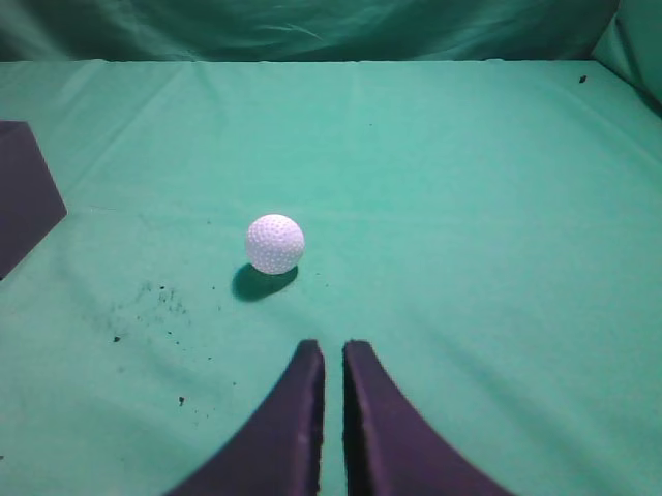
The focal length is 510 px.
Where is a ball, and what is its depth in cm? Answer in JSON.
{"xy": [275, 244], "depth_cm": 31.5}
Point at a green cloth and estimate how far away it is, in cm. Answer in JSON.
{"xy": [465, 208], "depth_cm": 39.2}
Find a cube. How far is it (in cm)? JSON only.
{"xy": [23, 191], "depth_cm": 36.3}
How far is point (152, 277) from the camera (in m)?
0.344
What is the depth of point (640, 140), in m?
0.470
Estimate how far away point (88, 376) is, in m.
0.281
